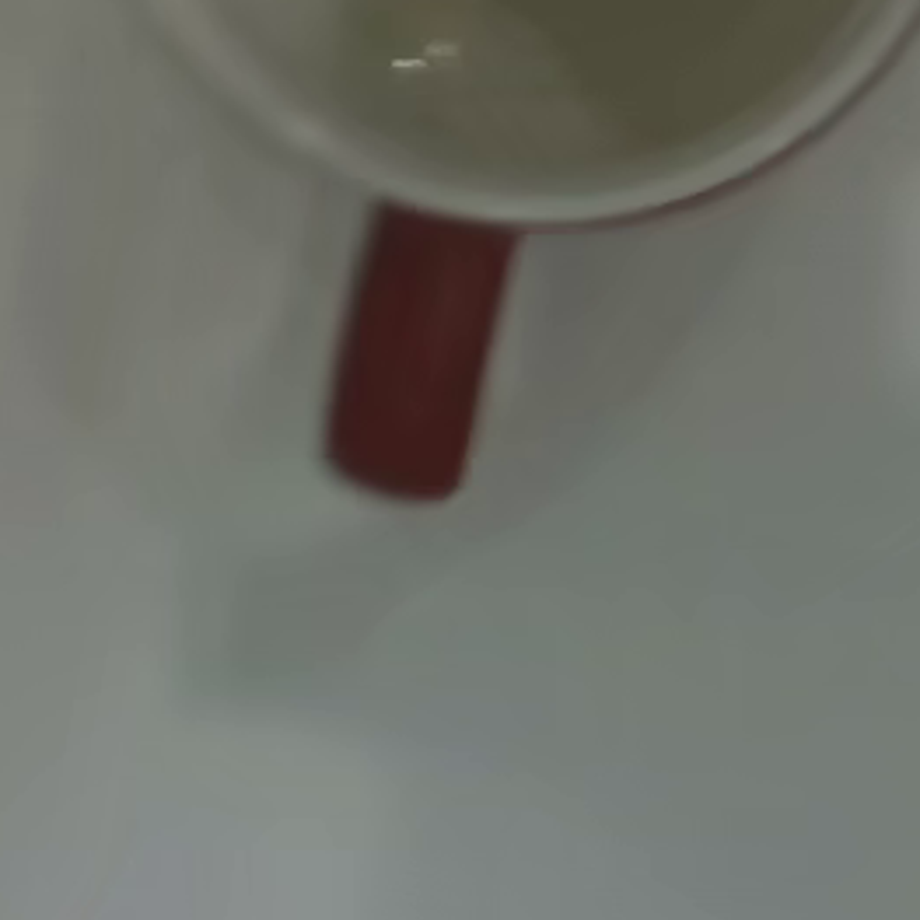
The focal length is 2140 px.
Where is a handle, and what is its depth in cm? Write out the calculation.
Location: (432, 274)
Endpoints: (343, 339), (482, 371)
Size in the image = sqrt((482 - 343)^2 + (371 - 339)^2) = 143 px
Real size ≈ 1.7 cm
Distance = focal length * real size / size in the image = 2140 * 1.7 / 143 = 25.4 cm
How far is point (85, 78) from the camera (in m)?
0.252
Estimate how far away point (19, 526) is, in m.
0.267
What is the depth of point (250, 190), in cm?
25.6
